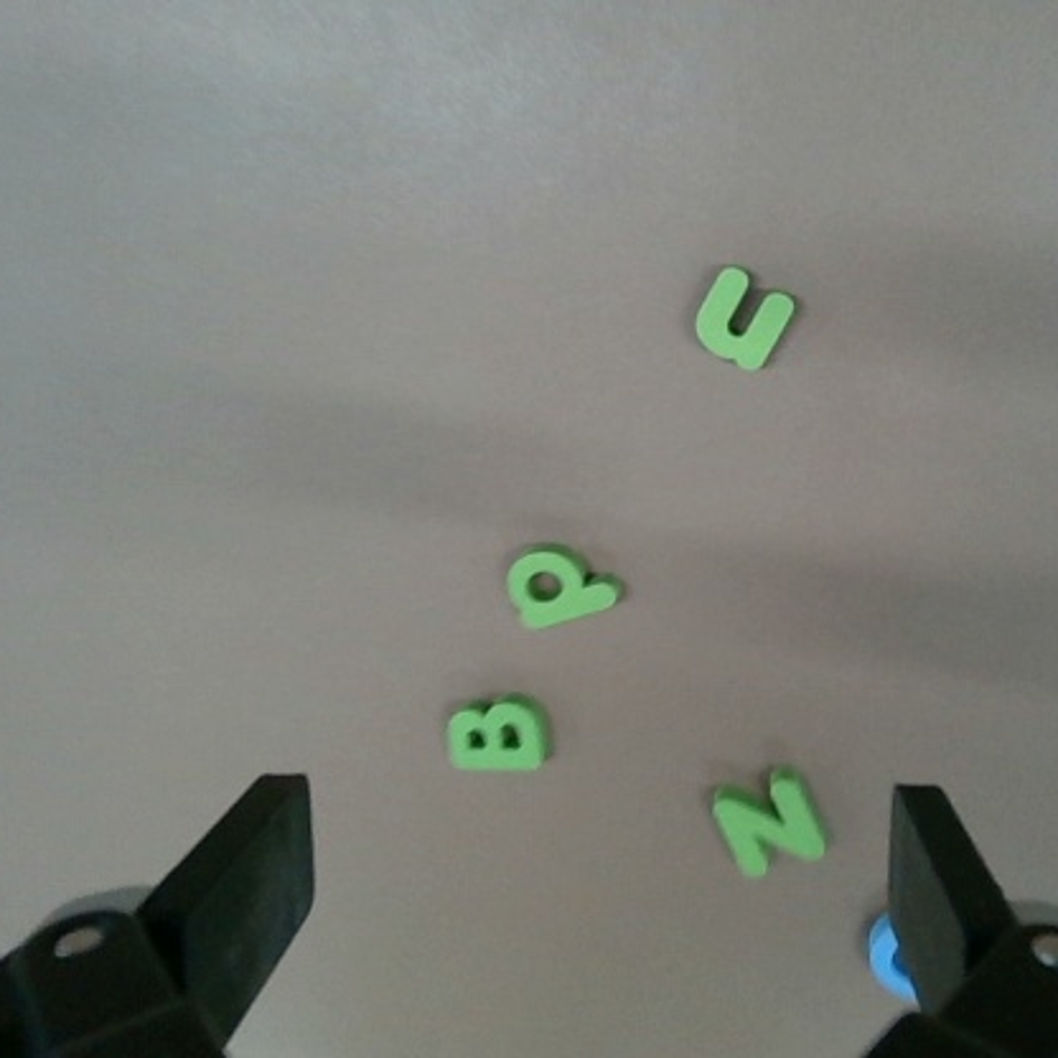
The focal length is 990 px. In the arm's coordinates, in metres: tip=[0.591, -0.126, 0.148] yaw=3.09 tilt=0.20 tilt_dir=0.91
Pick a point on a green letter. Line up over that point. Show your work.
Green letter: at (784, 822)
Where the gripper would land: (684, 539)
Gap right in the picture ≈ 0.033 m
Gap up in the picture ≈ -0.097 m
Picture right, in the arm's axes = (cos(yaw), sin(yaw)) = (cos(3.09), sin(3.09)) = (-0.999, 0.052)
Picture up, in the arm's axes = (-sin(yaw), cos(yaw)) = (-0.052, -0.999)
Move = gap right × picture right + gap up × picture up = 0.033 × (-0.999, 0.052) + (-0.097) × (-0.052, -0.999) = (-0.028, 0.099) m
Goal = tip + move = (0.591, -0.126) + (-0.028, 0.099) = (0.563, -0.027) m
Length of the move = √((-0.028)² + 0.099²) = 0.103 m
Already lined up (within 0.02 m)? 0.103 ≥ 0.02, so no
